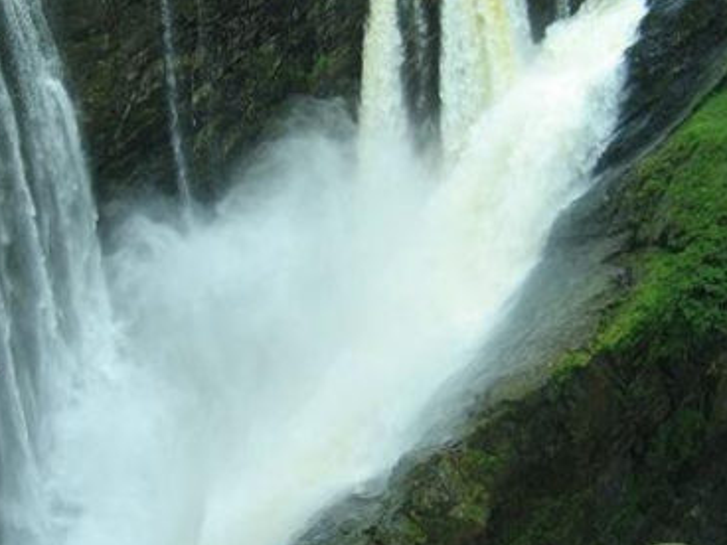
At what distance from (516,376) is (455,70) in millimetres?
10325

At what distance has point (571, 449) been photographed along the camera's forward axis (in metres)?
12.5

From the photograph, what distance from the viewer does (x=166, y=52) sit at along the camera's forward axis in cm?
1918

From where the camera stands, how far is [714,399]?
1314 cm

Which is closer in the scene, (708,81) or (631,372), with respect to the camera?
(631,372)

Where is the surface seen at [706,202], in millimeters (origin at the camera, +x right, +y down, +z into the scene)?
(4598, -947, 14143)

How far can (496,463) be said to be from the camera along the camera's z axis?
12.1 metres

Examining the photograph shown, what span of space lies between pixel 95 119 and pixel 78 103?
52 centimetres

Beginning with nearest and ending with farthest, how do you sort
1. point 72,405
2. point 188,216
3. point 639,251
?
point 639,251 → point 72,405 → point 188,216

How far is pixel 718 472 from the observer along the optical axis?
1329cm

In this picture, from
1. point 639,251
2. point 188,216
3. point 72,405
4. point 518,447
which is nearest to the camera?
point 518,447

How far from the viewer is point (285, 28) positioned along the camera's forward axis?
21.2 metres

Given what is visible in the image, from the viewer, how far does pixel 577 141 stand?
716 inches

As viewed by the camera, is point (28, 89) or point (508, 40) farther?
point (508, 40)

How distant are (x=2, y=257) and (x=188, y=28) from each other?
6.07 metres

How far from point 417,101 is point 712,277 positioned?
33.2 feet

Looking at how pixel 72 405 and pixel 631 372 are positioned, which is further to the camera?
pixel 72 405

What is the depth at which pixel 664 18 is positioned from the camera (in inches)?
775

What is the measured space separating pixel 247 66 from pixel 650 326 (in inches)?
437

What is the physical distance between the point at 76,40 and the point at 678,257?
35.2ft

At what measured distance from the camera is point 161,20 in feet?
62.2

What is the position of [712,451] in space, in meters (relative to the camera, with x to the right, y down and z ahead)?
(4.38, 2.26, 13.26)

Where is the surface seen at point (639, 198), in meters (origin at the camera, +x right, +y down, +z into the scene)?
(4.00, -1.08, 15.22)
